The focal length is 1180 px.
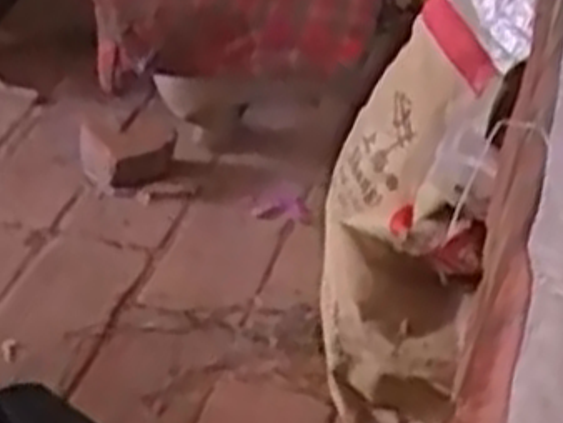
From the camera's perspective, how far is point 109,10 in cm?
100.1

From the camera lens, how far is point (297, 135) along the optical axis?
1.22 m

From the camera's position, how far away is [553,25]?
590 mm

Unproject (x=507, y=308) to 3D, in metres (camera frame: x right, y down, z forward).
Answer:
(0.085, 0.037, 0.443)

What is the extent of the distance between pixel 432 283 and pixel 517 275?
42.1 cm

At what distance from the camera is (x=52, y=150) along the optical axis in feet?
3.88

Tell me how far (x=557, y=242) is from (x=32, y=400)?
0.23 metres

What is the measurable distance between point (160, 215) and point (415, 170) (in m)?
0.29

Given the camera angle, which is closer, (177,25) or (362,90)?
(177,25)

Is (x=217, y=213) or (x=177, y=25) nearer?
(x=177, y=25)

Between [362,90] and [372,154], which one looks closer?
[372,154]

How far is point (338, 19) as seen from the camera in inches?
39.07

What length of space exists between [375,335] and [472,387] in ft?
1.47

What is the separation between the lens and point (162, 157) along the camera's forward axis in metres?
1.18

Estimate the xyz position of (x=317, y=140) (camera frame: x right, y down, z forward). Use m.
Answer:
(0.037, -0.073, 1.219)

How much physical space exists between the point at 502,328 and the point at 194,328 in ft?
2.15

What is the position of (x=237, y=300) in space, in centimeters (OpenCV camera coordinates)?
(-4.0, 8.1, 107.7)

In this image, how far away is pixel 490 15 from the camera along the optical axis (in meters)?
0.82

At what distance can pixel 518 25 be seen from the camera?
0.80 metres

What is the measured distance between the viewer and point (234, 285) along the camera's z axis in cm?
109.2

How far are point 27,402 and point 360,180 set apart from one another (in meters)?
0.72
